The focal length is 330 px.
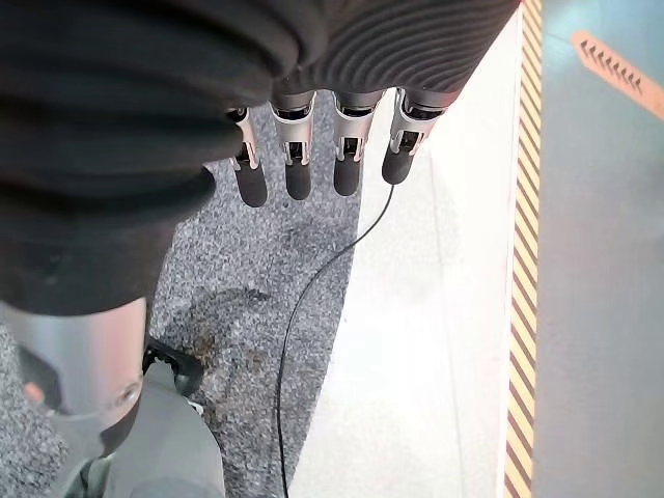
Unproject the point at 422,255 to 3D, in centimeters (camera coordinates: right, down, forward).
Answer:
(22.6, -2.2, 71.1)

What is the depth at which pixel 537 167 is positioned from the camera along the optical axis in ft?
3.000

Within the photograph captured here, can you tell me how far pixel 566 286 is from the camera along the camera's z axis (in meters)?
0.861

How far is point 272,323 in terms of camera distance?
0.559 m

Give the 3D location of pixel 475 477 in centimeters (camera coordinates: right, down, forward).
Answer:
(31.1, 42.0, 65.3)

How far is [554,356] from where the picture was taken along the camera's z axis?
796 millimetres

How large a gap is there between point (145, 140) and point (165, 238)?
0.018 m

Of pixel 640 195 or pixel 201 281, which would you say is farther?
pixel 640 195

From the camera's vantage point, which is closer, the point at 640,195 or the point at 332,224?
the point at 332,224

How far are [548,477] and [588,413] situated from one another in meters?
0.204

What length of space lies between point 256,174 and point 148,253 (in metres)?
0.126

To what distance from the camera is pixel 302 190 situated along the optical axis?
0.201 metres

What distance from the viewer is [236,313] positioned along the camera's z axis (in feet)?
1.768

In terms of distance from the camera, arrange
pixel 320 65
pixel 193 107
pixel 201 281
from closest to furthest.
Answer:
pixel 193 107
pixel 320 65
pixel 201 281

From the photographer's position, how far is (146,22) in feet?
0.129

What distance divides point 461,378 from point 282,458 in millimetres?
393

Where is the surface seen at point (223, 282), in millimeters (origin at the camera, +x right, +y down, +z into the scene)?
(-157, 28, 541)

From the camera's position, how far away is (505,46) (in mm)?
975

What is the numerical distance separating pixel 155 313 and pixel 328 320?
0.936ft

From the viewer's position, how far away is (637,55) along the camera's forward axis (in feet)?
4.160

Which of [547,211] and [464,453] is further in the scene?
[547,211]

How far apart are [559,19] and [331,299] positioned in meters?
1.325

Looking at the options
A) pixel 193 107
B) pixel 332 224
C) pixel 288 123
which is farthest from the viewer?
pixel 332 224
